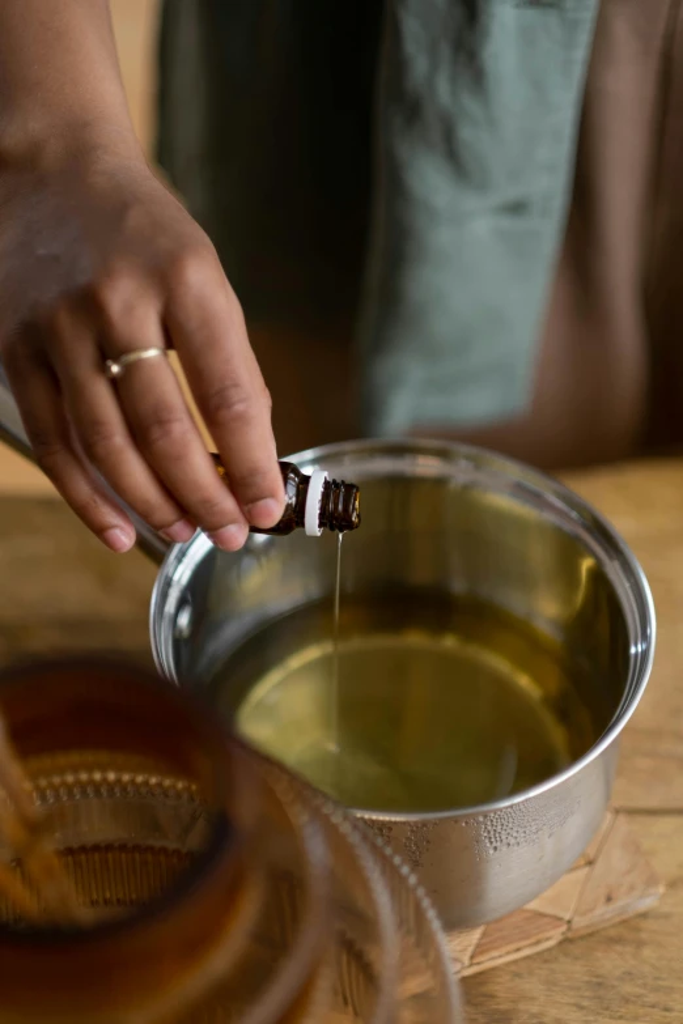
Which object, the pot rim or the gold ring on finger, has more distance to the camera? the pot rim
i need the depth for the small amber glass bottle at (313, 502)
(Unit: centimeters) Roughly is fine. 50 cm
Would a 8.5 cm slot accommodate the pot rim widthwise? no
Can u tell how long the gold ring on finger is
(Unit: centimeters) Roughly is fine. 2 cm
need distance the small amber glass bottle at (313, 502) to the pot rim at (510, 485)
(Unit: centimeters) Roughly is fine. 11 cm
